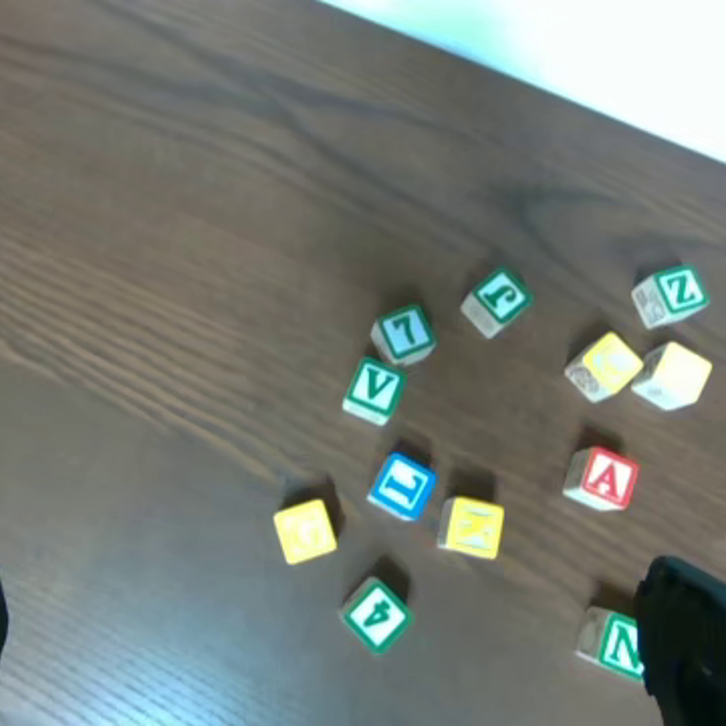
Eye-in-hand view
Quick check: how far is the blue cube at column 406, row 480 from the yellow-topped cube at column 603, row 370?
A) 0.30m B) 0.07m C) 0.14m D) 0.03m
C) 0.14m
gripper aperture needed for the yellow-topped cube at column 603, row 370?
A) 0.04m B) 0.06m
A) 0.04m
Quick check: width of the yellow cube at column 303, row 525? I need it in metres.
0.03m
